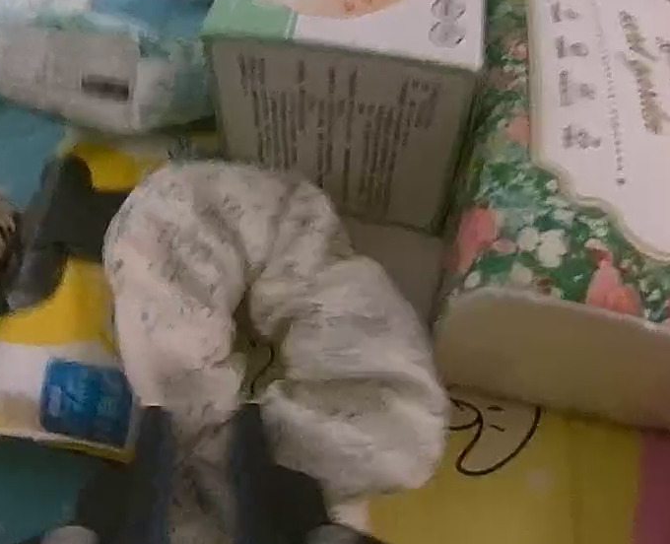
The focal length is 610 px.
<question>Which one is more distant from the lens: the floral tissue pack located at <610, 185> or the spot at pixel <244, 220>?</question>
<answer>spot at pixel <244, 220></answer>
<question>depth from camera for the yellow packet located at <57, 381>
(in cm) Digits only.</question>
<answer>13</answer>
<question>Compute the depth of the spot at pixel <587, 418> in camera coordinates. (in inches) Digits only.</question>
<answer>6</answer>
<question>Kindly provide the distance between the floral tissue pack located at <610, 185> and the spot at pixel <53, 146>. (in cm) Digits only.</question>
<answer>18</answer>
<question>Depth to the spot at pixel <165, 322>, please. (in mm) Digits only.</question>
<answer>128</answer>
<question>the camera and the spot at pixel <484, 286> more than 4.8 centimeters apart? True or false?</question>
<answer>True.</answer>
